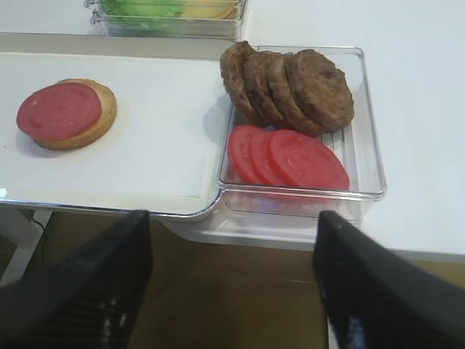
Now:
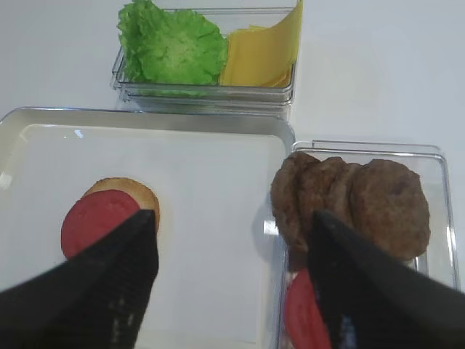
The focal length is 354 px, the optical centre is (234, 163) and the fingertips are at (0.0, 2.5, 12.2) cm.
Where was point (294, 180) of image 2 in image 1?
[240, 55]
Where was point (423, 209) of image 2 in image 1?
[348, 96]
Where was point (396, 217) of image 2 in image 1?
[325, 90]
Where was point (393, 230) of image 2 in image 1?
[322, 96]
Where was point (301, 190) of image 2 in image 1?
[246, 61]
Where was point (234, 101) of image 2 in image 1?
[192, 28]
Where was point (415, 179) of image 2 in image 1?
[341, 74]
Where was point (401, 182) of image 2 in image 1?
[329, 72]
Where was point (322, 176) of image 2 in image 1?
[263, 56]
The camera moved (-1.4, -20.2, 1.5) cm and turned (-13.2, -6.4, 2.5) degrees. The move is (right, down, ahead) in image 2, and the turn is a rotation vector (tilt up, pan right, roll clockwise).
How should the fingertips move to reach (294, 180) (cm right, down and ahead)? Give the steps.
Match in image 1: (240, 55)
Lens distortion: small
Corrected for the turn = (240, 55) rotated by (13.2, 6.4, -2.5) degrees = (276, -45)
Shift in y = -45 - 180 = -225 px
Pixels from centre = -45 - 163 = -208 px
Depth = (focal length * move down - pixels from centre * move ahead) / shift = (354 * (-20.2) - (-208) * 1.5) / (-225) = (-7150.8 - (-312)) / (-225) = -6838.8 / (-225) = 30.4 cm
Right of the camera = (x - centre x) * depth / focal length = (294 - 234) * 30.4 / 354 = 5.2 cm
Down from the camera = (y - centre y) * depth / focal length = (180 - 163) * 30.4 / 354 = 1.5 cm
Offset = (right, down, depth) - fingertips = (5.2, 1.5, 30.4) - (0.0, 2.5, 12.2) = (5.2, -1.0, 18.2) cm
If I closed now, would that point be between the fingertips? no
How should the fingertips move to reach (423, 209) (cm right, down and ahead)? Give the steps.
Match in image 1: (348, 96)
Lens distortion: small
Corrected for the turn = (348, 96) rotated by (13.2, 6.4, -2.5) degrees = (399, -6)
Shift in y = -6 - 209 = -215 px
Pixels from centre = -6 - 163 = -169 px
Depth = (focal length * move down - pixels from centre * move ahead) / shift = (354 * (-20.2) - (-169) * 1.5) / (-215) = (-7150.8 - (-253.5)) / (-215) = -6897.3 / (-215) = 32.1 cm
Right of the camera ~ 17.0 cm
Down from the camera ~ 4.1 cm
Offset = (right, down, depth) - fingertips = (17.0, 4.1, 32.1) - (0.0, 2.5, 12.2) = (17.0, 1.6, 19.9) cm
If I closed now, would that point be between the fingertips? no
